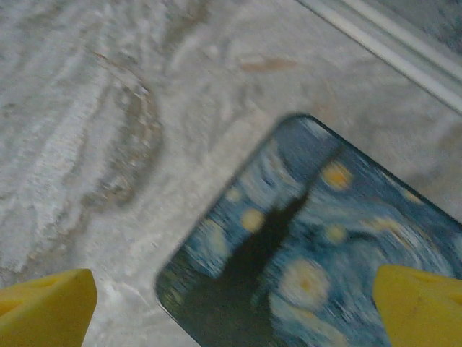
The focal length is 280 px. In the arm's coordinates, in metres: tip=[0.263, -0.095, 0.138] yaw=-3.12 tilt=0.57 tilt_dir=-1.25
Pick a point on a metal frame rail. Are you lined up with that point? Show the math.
Metal frame rail: at (390, 50)
Where the gripper would land: (254, 251)
Error right in the image ≈ 0.095 m
Error up in the image ≈ 0.134 m
Image right, in the arm's axes = (cos(yaw), sin(yaw)) = (cos(-3.12), sin(-3.12)) = (-1.000, -0.022)
Image up, in the arm's axes = (-sin(yaw), cos(yaw)) = (0.022, -1.000)
Move = error right × image right + error up × image up = 0.095 × (-1.000, -0.022) + 0.134 × (0.022, -1.000) = (-0.092, -0.136) m
Target = tip + move = (0.263, -0.095) + (-0.092, -0.136) = (0.171, -0.231) m
Distance to move = √((-0.092)² + (-0.136)²) = 0.164 m
Lined up (within 0.02 m)? 0.164 ≥ 0.02, so no
